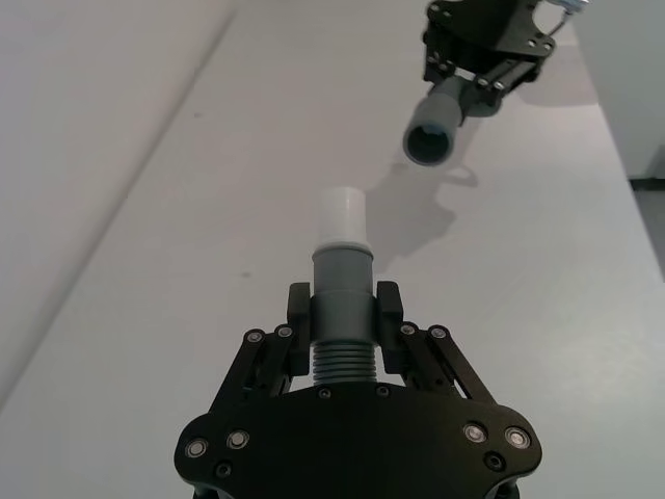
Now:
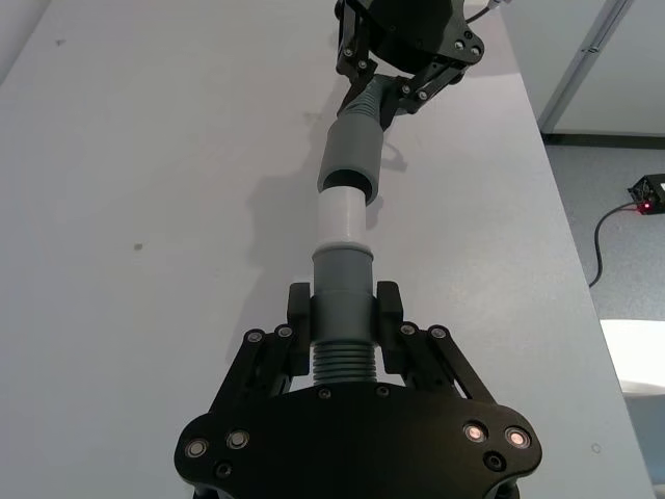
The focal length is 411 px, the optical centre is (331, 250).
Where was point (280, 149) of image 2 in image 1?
[368, 197]
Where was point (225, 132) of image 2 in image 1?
[323, 184]
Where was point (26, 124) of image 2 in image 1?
[171, 182]
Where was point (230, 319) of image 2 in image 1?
hidden
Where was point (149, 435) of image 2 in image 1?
hidden
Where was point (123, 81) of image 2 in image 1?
[242, 146]
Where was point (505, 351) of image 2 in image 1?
[585, 388]
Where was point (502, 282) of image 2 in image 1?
[583, 320]
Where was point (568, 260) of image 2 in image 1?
[660, 301]
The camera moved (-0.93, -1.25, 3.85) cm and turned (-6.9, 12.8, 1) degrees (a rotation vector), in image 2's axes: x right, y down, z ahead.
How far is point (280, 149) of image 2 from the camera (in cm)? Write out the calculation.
Same point in image 1: (368, 197)
Lens distortion: small
Corrected for the turn = (368, 197) rotated by (6.9, -12.8, -1) degrees = (274, 145)
Parallax in x = 274 - 280 = -6 px, too small to triangulate
Depth ≈ 34.8 cm
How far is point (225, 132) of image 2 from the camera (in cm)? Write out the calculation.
Same point in image 1: (323, 184)
Lens distortion: small
Corrected for the turn = (323, 184) rotated by (6.9, -12.8, -1) degrees = (226, 130)
Parallax in y = 130 - 132 = -2 px, too small to triangulate
Depth ≈ 35.3 cm
